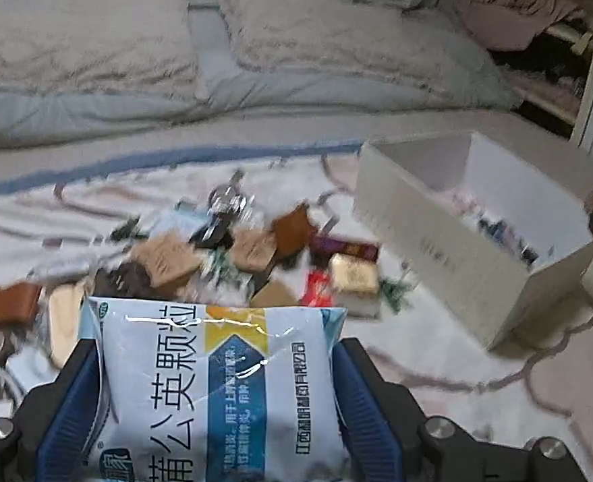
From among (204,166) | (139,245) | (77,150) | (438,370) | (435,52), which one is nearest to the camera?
(438,370)

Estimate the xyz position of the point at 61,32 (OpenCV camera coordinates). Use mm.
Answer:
(-510, -482, 744)

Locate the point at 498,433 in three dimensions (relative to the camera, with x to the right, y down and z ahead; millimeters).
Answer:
(204, 180, 338)

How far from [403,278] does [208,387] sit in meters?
0.449

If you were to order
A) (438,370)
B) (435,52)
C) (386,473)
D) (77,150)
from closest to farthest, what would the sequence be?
(386,473), (438,370), (77,150), (435,52)

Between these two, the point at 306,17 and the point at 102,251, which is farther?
the point at 306,17

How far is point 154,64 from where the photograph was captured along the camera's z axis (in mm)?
818

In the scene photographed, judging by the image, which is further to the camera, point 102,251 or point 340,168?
point 340,168

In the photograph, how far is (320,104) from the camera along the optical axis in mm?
1017

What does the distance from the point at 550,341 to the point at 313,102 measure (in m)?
0.785

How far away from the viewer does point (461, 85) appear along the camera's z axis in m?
1.215

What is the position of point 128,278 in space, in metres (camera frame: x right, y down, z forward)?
(-0.158, 0.036, 0.371)

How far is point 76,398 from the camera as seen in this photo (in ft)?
0.251

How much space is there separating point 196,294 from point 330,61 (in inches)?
32.93

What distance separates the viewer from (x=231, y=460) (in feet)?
0.289

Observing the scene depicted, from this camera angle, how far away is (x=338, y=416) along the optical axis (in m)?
0.103

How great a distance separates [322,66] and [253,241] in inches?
27.21

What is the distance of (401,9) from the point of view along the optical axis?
4.407 feet

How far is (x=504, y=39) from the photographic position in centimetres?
125.4

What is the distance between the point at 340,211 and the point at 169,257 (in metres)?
0.286

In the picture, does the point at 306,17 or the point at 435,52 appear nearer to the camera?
the point at 306,17

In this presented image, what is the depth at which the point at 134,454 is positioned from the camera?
8.2 centimetres

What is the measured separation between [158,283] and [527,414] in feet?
1.361
